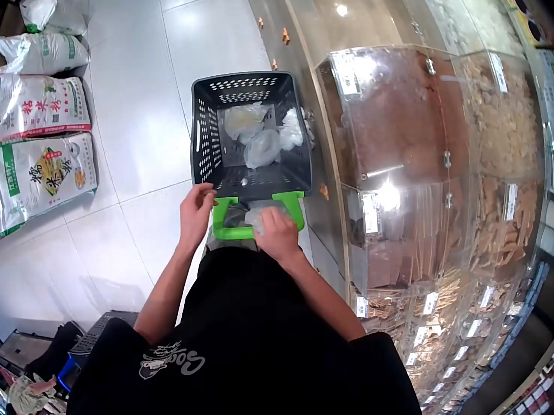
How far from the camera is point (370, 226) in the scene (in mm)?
546

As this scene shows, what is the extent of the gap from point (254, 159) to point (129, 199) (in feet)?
2.84

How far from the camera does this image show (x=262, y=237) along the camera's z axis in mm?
485

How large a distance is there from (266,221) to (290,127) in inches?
16.84

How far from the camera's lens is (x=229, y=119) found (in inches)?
41.95

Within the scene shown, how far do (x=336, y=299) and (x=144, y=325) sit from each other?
1.281ft

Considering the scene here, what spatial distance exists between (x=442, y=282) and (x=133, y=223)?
168.8cm

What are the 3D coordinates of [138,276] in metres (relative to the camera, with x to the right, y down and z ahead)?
(-0.995, 0.501, 1.399)

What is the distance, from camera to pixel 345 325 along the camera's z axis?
0.41 meters

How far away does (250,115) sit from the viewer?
1.05 meters

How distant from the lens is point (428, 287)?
602 millimetres

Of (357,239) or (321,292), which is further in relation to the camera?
(357,239)

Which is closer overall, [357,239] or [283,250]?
[283,250]

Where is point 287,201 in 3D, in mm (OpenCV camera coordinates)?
(31, -18, 679)

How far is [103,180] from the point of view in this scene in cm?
119.4

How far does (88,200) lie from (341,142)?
157.3 cm

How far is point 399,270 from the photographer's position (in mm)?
608

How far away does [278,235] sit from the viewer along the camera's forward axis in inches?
18.63

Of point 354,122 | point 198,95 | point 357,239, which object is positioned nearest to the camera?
point 354,122

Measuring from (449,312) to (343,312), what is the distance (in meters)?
0.60

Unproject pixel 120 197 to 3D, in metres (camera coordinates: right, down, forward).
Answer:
(-1.007, -0.080, 1.247)

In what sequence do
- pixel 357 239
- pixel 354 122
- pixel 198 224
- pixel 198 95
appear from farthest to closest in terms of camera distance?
pixel 198 95
pixel 357 239
pixel 354 122
pixel 198 224
